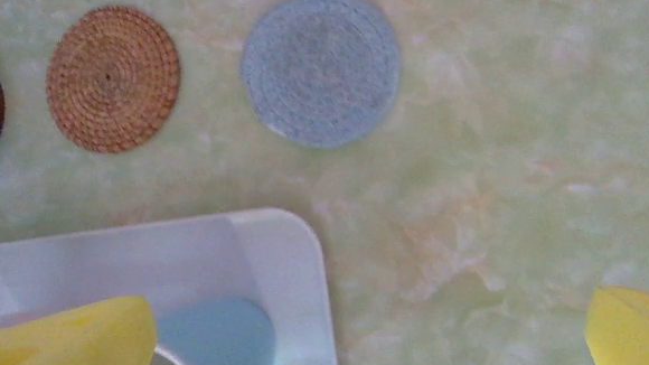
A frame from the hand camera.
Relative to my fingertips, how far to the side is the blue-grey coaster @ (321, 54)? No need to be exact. 28mm left
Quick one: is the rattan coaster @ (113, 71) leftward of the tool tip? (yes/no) yes
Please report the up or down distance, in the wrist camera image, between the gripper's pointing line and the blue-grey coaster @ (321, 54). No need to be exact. 3mm up
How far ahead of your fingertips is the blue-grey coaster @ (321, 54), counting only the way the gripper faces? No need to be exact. 219mm
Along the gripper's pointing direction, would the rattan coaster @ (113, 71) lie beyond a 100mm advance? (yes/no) yes
